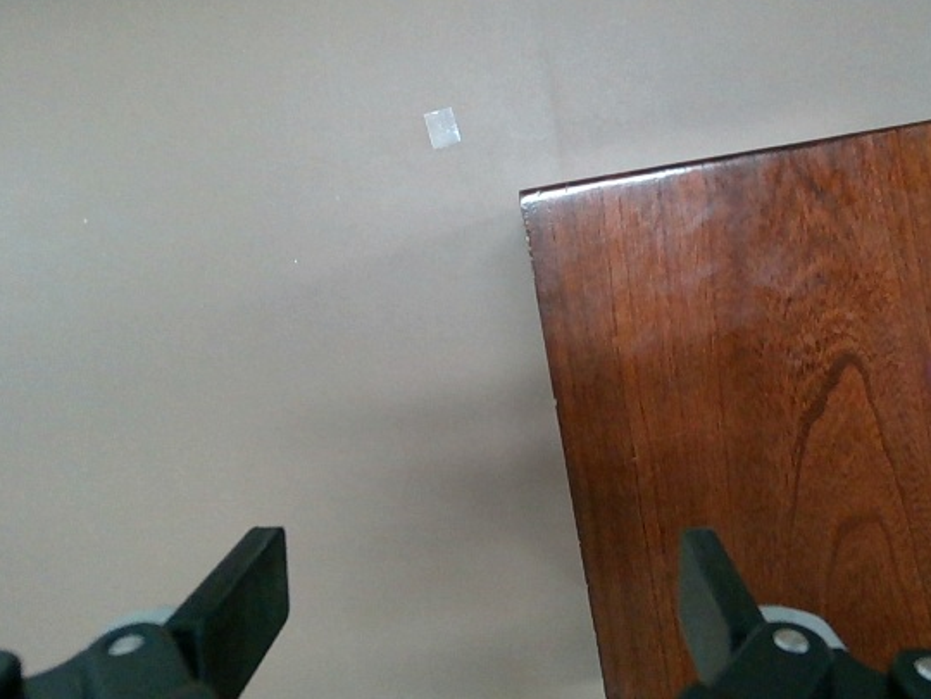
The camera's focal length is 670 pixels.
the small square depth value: 544 millimetres
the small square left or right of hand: left
